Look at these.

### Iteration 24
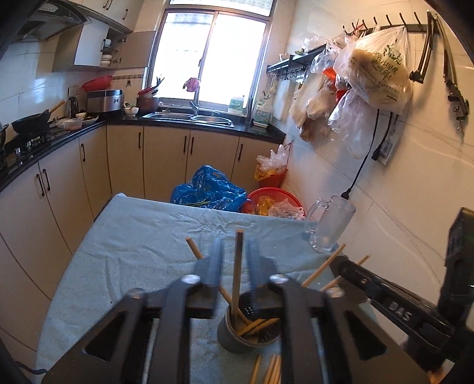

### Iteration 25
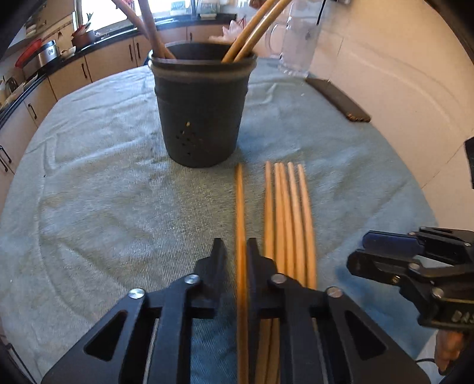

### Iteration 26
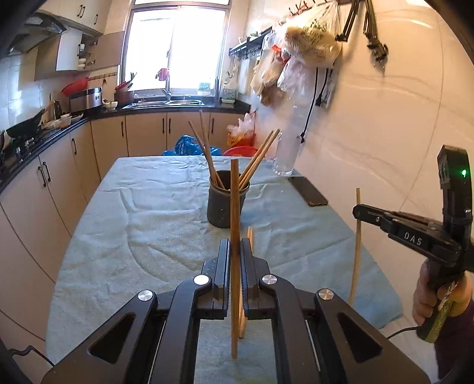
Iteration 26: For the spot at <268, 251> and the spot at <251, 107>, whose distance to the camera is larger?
The spot at <251, 107>.

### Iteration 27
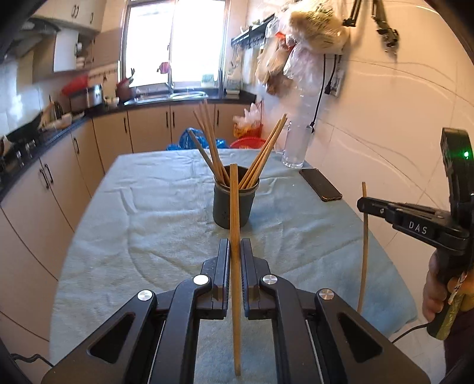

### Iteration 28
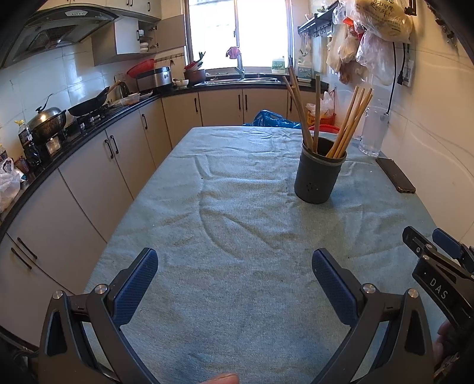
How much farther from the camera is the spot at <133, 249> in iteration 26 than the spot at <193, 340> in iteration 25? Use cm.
21 centimeters.
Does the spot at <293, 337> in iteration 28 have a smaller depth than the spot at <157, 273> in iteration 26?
Yes.

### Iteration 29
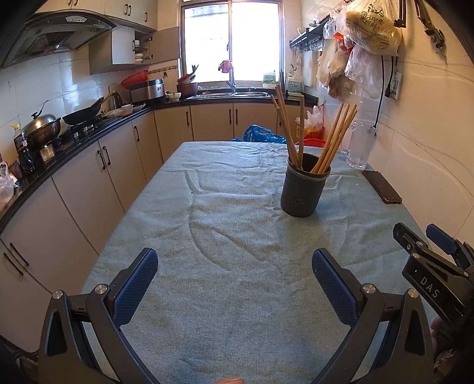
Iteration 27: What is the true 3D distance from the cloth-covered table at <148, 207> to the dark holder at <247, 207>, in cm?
22 centimeters.
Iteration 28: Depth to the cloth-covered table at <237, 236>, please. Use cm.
27 centimeters.
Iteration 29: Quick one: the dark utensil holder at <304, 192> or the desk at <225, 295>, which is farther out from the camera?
The dark utensil holder.
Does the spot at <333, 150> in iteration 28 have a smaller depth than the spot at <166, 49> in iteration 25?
No.
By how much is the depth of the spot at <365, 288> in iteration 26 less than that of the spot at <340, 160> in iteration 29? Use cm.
27 centimeters.
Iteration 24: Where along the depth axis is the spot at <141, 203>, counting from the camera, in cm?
47 centimeters.
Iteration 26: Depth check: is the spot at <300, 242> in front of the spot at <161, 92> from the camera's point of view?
Yes.
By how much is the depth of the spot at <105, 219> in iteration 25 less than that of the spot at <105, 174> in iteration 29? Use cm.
77 centimeters.
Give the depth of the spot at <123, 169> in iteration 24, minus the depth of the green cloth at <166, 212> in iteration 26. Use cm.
93 centimeters.
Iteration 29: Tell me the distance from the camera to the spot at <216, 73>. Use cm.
171 centimeters.
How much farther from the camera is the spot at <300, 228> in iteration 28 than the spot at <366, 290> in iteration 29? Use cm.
21 centimeters.
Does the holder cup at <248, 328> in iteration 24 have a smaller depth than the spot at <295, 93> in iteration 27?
Yes.
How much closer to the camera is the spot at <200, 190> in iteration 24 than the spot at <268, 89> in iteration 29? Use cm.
85 centimeters.
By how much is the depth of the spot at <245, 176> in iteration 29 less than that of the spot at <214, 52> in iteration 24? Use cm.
96 centimeters.
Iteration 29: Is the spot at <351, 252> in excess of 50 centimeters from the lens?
No.
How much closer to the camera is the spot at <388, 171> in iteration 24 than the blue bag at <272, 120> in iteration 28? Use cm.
46 centimeters.
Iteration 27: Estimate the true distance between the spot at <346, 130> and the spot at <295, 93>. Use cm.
42 centimeters.
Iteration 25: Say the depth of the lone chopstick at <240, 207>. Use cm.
15 centimeters.
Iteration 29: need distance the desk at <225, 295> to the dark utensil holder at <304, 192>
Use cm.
21 centimeters.
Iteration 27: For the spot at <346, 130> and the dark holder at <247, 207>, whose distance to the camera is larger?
The spot at <346, 130>.
